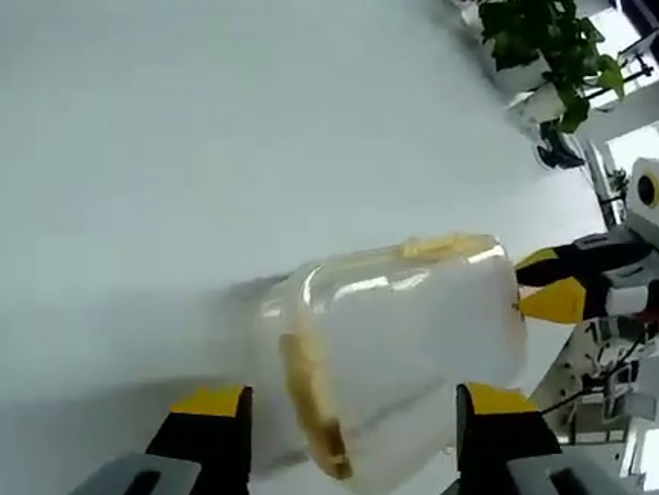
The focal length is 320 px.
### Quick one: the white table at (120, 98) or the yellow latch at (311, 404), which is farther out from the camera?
The white table lies farther out.

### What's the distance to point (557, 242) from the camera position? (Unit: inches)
Approximately 20.0 inches.

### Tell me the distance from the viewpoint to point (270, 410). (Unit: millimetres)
165 millimetres.

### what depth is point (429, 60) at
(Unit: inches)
The camera is 14.9 inches from point (429, 60).

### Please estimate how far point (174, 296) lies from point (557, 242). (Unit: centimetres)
About 62.9 centimetres apart.

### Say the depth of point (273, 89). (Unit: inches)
Point (273, 89) sits about 8.6 inches away.

